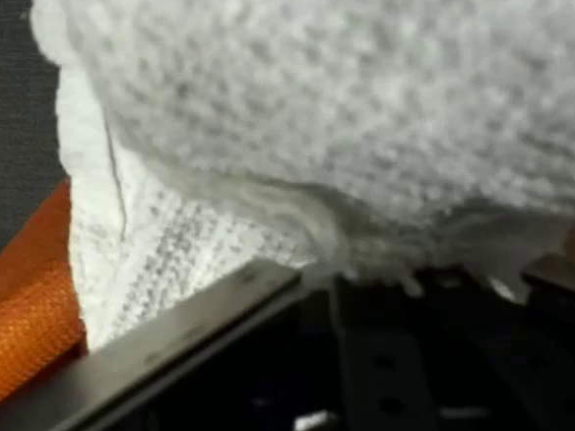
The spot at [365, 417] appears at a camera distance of 9 cm.
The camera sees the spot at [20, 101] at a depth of 100 cm.
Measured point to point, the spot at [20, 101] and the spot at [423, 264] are 97 cm apart.
